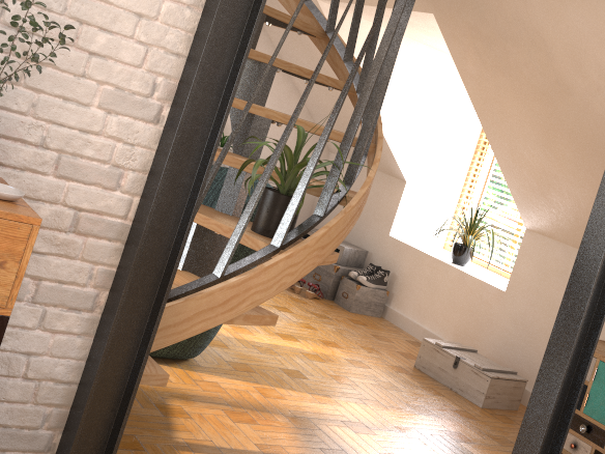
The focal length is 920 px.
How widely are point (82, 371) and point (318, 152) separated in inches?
42.9

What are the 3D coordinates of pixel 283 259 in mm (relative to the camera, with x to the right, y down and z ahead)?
(-64, 111, 3224)

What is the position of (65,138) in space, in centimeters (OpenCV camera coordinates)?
(-65, -25, 258)

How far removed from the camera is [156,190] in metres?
2.64

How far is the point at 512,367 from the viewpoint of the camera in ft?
20.4

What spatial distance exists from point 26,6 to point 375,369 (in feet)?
13.1

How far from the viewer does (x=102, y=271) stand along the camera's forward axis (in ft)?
8.97

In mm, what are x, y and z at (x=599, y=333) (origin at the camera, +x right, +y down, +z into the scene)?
(1218, 438, 3748)

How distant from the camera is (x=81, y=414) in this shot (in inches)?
108

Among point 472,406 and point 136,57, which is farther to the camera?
point 472,406

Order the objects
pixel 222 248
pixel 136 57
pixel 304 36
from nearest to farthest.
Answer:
pixel 136 57 → pixel 222 248 → pixel 304 36

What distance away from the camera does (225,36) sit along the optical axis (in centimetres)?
267

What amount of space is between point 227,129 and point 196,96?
5.39m

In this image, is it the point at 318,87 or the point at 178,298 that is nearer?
the point at 178,298

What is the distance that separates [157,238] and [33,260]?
34cm

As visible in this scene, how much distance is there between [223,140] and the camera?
775 centimetres

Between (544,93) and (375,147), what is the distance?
158cm

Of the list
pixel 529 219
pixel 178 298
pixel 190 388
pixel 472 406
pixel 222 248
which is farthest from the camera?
pixel 529 219

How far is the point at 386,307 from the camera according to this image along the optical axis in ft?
24.4

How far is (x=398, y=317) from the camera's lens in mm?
7286

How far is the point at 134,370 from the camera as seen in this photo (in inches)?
110

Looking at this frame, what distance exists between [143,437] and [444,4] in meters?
3.04

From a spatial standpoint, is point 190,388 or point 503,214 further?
point 503,214
